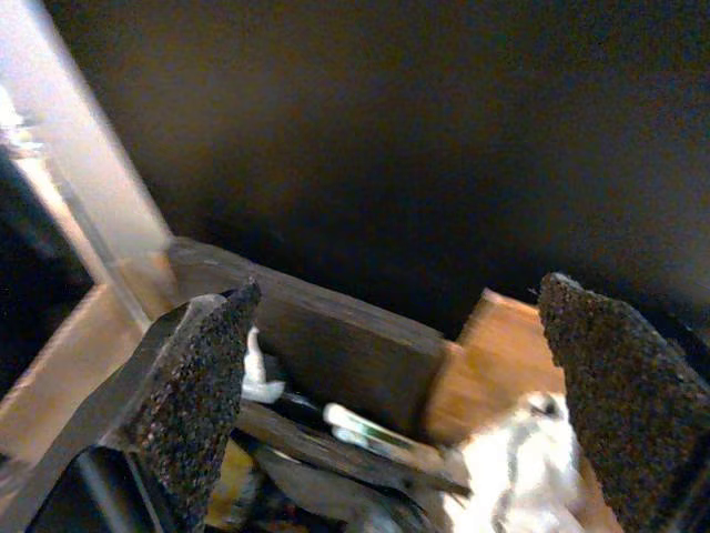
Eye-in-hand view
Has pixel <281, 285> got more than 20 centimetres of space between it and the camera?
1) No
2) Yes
2) Yes
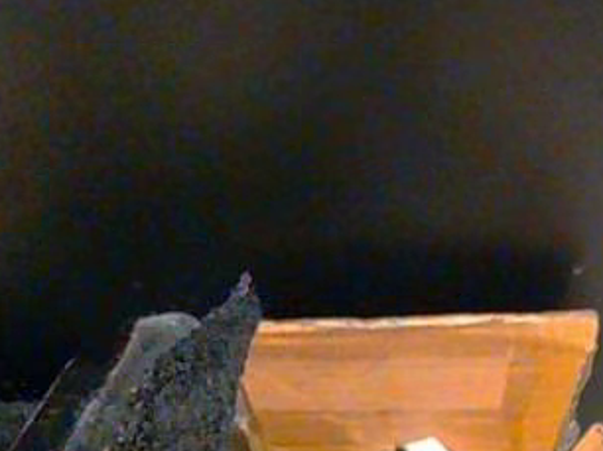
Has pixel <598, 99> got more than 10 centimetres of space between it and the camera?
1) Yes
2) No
1) Yes
